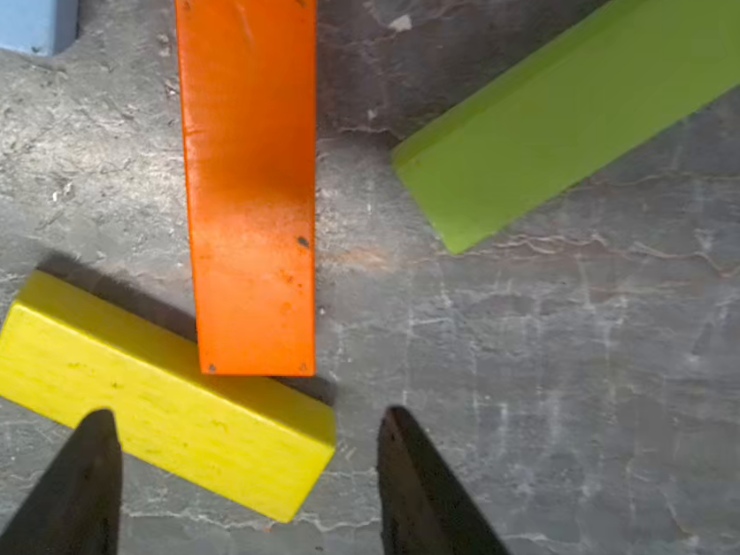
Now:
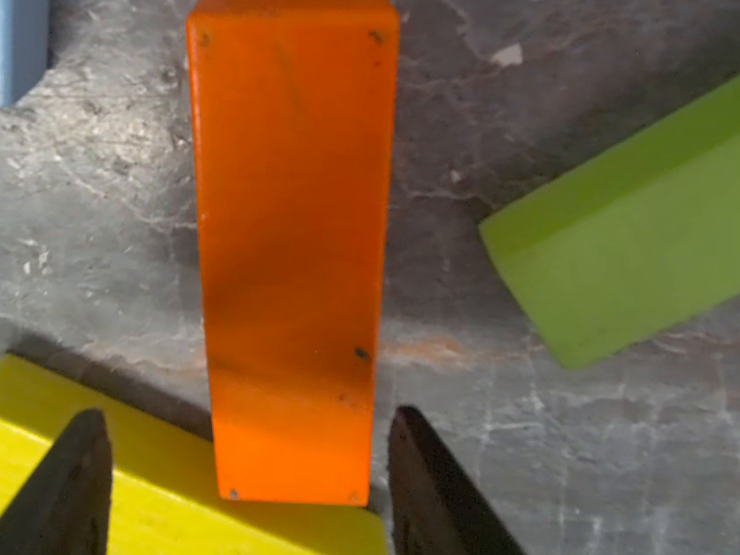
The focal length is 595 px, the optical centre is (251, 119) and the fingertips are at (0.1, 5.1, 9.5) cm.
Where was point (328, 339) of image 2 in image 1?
[277, 232]
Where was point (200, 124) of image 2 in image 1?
[184, 68]
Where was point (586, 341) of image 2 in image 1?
[463, 229]
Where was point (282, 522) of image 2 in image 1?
[249, 394]
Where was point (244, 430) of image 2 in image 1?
[218, 313]
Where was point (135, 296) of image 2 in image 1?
[137, 218]
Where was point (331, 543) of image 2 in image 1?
[287, 412]
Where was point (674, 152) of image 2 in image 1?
[513, 86]
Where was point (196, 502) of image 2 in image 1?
[183, 378]
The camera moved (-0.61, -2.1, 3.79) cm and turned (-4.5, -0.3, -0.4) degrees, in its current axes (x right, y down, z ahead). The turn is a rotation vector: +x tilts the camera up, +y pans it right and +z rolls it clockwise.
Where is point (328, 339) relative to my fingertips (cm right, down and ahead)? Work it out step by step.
Match in image 1: (277, 232)
Lens distortion: small
With the camera's turn undone = (277, 232) rotated by (4.5, 0.3, 0.4) degrees = (279, 184)
Disparity in y = 184 - 339 = -155 px
Pixels from centre = 184 - 119 = 65 px
Depth = (focal length × move down - pixels from centre × move ahead) / disparity = (595 × (-2.1) - 65 × 3.79) / (-155) = (-1249.5 - 246.35) / (-155) = -1495.85 / (-155) = 9.7 cm
Right of the camera ≈ 1.2 cm
Down from the camera ≈ 3.4 cm
From the fingertips = (right, down, depth) - fingertips = (1.2, 3.4, 9.7) - (0.1, 5.1, 9.5) = (1.1, -1.7, 0.2) cm
Between the fingers? maybe
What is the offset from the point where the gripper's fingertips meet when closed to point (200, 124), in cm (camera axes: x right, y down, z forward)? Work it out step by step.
Match in image 1: (184, 68)
Lens distortion: small
With the camera's turn undone = (184, 68) rotated by (4.5, 0.3, 0.4) degrees = (187, 20)
Disparity in y = 20 - 124 = -104 px
Pixels from centre = 20 - 119 = -99 px
Depth = (focal length × move down - pixels from centre × move ahead) / disparity = (595 × (-2.1) - (-99) × 3.79) / (-104) = (-1249.5 - (-375.21)) / (-104) = -874.29 / (-104) = 8.4 cm
Right of the camera = (x - centre x) × depth / focal length = (200 - 251) × 8.4 / 595 = -0.7 cm
Down from the camera = (y - centre y) × depth / focal length = (124 - 119) × 8.4 / 595 = 0.1 cm
From the fingertips = (right, down, depth) - fingertips = (-0.7, 0.1, 8.4) - (0.1, 5.1, 9.5) = (-0.8, -5.0, -1.1) cm
Between the fingers? no
